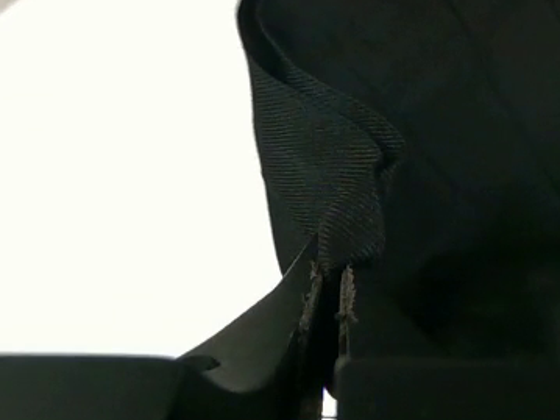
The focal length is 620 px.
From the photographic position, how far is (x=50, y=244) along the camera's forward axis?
54.4cm

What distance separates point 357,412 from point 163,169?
1.674 feet

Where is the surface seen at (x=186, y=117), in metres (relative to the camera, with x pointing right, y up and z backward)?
(-0.079, 0.079, -0.537)

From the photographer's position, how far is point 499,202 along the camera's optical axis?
214 millimetres

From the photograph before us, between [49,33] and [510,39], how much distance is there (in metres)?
0.500

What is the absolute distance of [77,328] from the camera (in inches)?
20.42

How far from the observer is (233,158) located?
51.5 cm

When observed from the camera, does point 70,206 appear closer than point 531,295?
No

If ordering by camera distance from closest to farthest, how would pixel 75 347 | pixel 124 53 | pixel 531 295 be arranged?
pixel 531 295 → pixel 75 347 → pixel 124 53

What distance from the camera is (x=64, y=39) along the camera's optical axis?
0.594 m

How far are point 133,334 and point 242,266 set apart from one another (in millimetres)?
101

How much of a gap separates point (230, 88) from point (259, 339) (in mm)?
463

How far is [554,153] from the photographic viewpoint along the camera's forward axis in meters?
0.212

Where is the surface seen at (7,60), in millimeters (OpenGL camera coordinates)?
(-255, 142, -606)

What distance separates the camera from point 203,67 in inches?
21.41

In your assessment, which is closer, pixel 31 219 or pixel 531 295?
pixel 531 295

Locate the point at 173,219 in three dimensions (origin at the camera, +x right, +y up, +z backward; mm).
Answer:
(-85, -7, -517)

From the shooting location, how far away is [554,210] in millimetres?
213

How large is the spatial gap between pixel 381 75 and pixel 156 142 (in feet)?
1.147

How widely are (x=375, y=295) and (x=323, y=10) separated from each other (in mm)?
148

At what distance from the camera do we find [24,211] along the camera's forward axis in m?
0.560

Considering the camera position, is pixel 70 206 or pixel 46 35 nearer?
pixel 70 206

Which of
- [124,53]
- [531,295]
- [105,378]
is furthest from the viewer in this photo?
[124,53]
